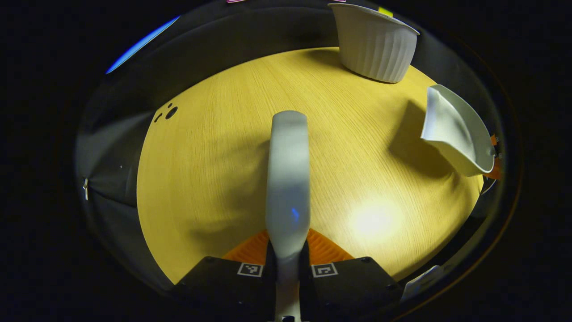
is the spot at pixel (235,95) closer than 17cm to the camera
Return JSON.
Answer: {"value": false}
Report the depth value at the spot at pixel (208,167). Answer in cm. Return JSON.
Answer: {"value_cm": 20}
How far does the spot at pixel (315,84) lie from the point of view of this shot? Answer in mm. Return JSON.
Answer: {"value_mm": 224}
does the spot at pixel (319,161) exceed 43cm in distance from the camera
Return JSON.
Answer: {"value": false}
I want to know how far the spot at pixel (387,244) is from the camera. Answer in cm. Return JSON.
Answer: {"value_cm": 13}
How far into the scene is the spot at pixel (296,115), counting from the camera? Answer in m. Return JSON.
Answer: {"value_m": 0.12}
